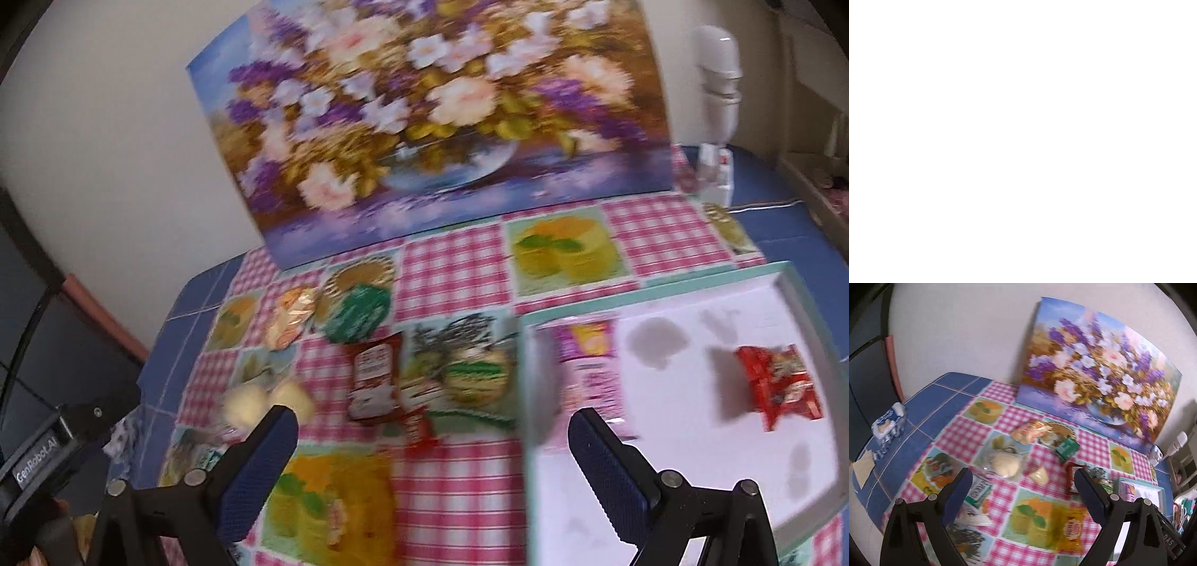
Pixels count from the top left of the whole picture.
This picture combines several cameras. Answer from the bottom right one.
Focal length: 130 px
**How wide is the small cream wedge seen at column 1040, row 475, so I know how far to open the claw (centimeters)?**
3.5

**What is the distance between the camera and the green-and-white packet seen at column 979, row 489 (centimeters)?**
21.5

